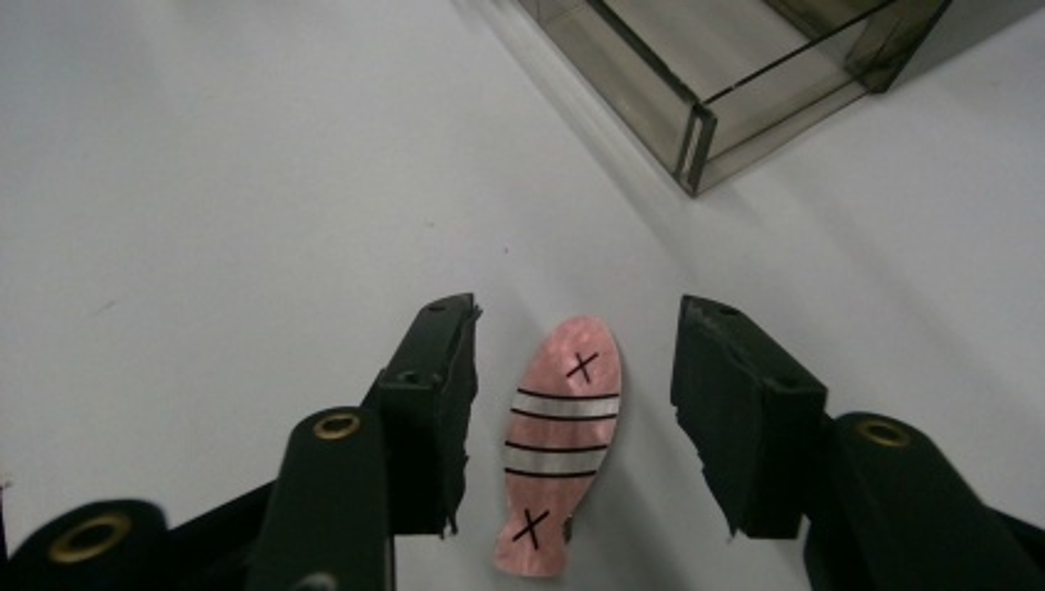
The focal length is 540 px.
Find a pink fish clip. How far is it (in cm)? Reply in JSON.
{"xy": [568, 395], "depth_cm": 12.1}
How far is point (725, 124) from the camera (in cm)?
12.9
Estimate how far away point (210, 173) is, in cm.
16.0
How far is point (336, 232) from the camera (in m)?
0.148
